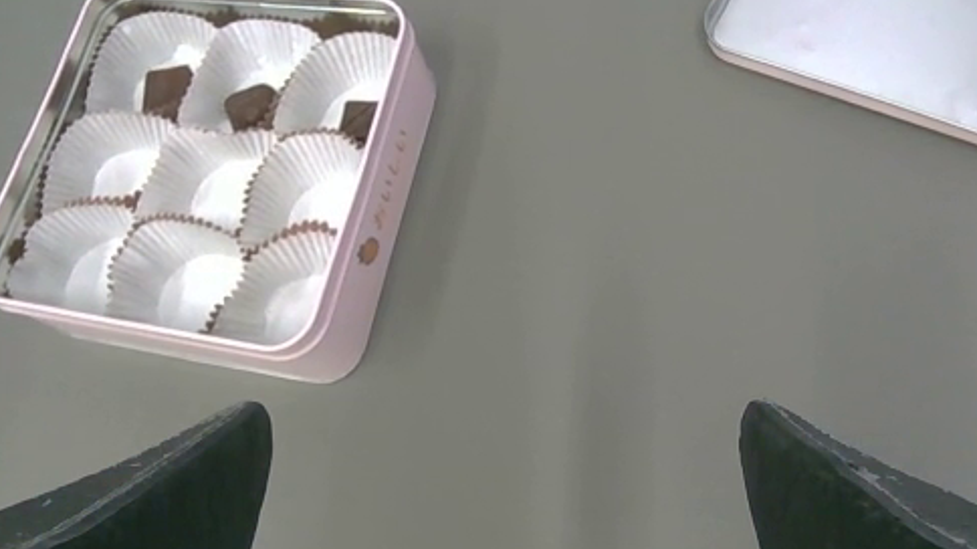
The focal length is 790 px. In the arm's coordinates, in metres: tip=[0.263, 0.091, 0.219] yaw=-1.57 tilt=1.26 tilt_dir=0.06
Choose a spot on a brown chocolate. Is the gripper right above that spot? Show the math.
Brown chocolate: pixel (166, 87)
Spot straight below the gripper: (593, 536)
Error right in the picture ~ -0.219 m
Error up in the picture ~ 0.234 m
Picture right, in the arm's axes = (cos(yaw), sin(yaw)) = (cos(-1.57), sin(-1.57)) = (0.001, -1.000)
Picture up, in the arm's axes = (-sin(yaw), cos(yaw)) = (1.000, 0.001)
Move = error right * picture right + error up * picture up = -0.219 * (0.001, -1.000) + 0.234 * (1.000, 0.001) = (0.234, 0.219) m
New position = tip + move = (0.263, 0.091) + (0.234, 0.219) = (0.497, 0.310) m
Length of the move = sqrt(0.234**2 + 0.219**2) = 0.320 m
Lined up (within 0.02 m)? 0.320 >= 0.02, so no
